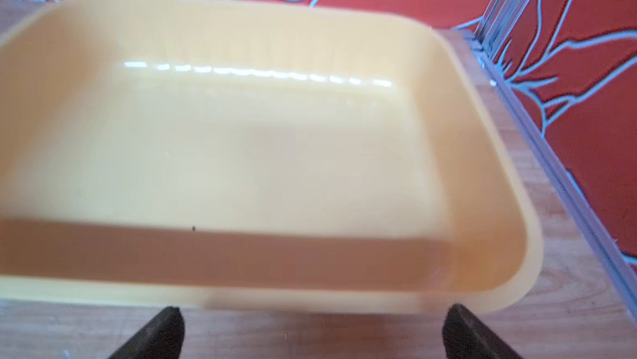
[INFO] gripper advance needed to reach the yellow tray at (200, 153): 15.7 cm
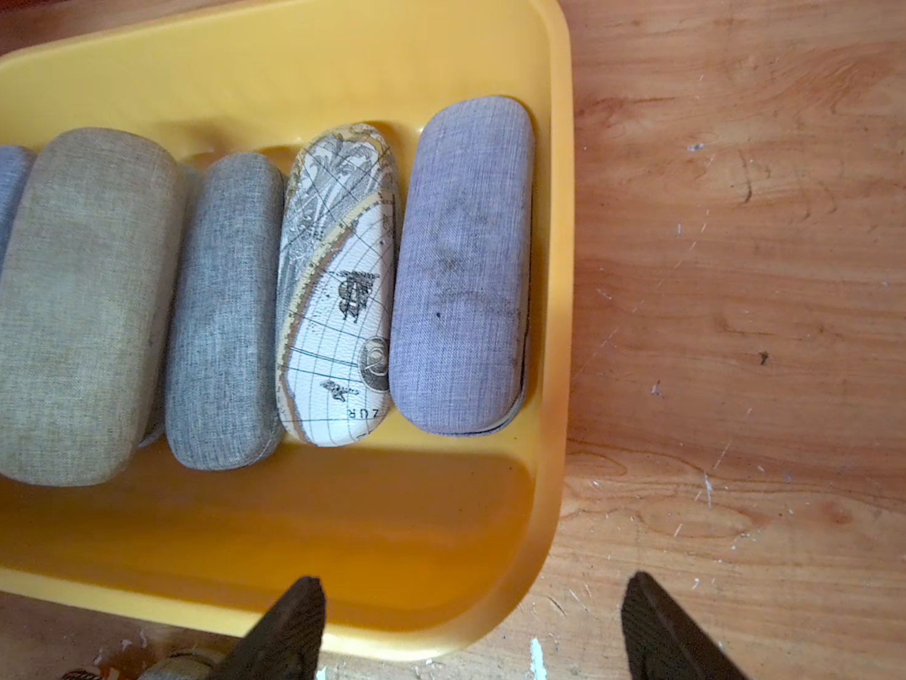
[INFO] gripper advance needed to reach the grey case at (461, 297): 10.9 cm
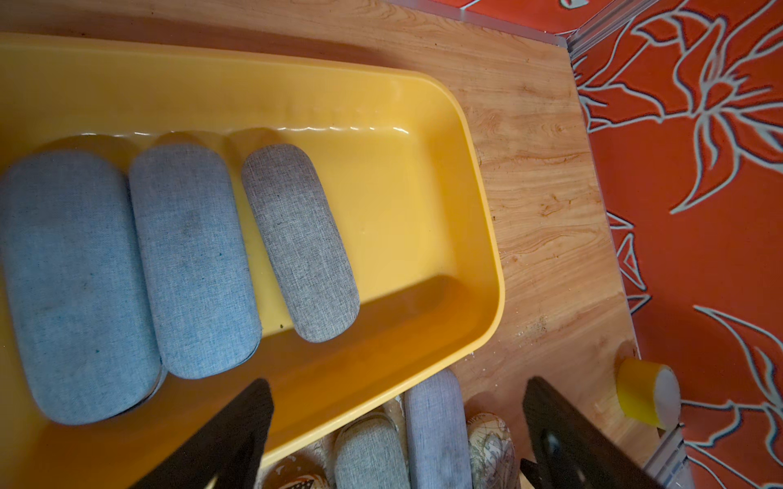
[INFO] gripper advance needed to reach the yellow plastic tray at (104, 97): 13.6 cm
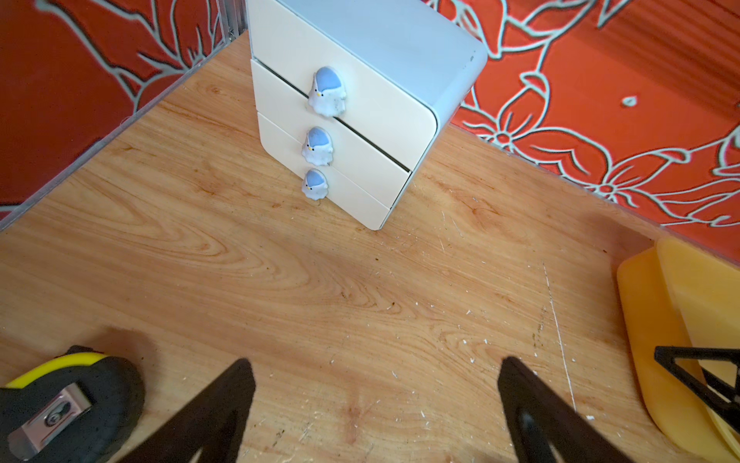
[INFO] gripper advance needed to reach the yellow plastic tray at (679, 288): 18.1 cm
